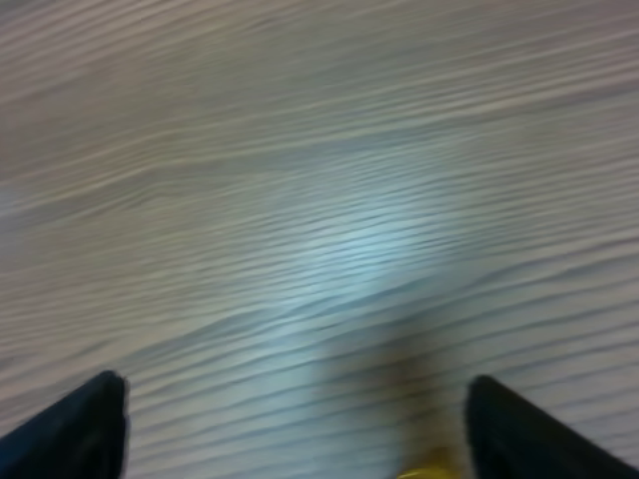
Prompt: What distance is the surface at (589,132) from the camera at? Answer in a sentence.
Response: The camera is 239 mm from the surface at (589,132).

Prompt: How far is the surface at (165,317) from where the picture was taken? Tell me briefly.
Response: Looks like 259 mm.

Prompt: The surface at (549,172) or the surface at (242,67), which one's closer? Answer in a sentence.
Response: The surface at (549,172) is closest.

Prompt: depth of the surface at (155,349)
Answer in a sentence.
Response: That's 257 mm.

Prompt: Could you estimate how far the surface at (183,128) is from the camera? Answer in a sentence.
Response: I'd say 275 mm.

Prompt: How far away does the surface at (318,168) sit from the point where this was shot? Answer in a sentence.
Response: That's 258 mm.

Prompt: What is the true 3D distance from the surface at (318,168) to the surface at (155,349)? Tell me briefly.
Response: Close to 147 mm.

